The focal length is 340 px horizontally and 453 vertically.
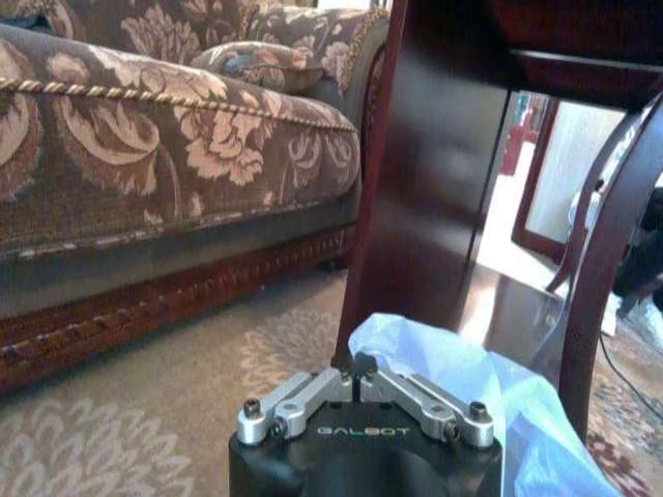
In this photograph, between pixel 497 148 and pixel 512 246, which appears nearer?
pixel 497 148

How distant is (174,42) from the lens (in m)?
1.14

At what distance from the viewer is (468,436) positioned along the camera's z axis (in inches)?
4.64

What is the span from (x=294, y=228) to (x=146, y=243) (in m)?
0.45

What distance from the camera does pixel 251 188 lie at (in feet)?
2.39

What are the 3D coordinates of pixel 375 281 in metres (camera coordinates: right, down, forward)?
(0.080, 0.043, 0.696)

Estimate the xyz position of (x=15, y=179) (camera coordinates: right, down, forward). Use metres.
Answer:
(-0.400, -0.068, 0.418)

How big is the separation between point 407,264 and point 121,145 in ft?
2.00

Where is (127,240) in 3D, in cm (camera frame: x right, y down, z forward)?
(-33.9, -1.5, 54.6)

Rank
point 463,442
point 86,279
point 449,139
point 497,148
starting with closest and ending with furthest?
point 463,442 → point 86,279 → point 449,139 → point 497,148

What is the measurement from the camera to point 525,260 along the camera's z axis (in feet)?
6.90

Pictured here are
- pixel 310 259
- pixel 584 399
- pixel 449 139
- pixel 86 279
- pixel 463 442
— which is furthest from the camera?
pixel 310 259

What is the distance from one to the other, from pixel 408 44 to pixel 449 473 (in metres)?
0.56

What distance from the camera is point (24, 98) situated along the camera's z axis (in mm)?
418

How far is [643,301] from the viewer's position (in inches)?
62.18

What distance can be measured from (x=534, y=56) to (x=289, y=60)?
71.4 centimetres

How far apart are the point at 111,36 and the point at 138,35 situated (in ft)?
0.26

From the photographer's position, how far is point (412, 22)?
0.55 meters

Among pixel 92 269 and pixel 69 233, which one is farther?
pixel 92 269

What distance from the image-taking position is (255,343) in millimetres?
886

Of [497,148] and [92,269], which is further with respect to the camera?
[497,148]

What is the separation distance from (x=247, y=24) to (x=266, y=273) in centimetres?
94.1

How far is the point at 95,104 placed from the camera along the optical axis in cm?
47.9
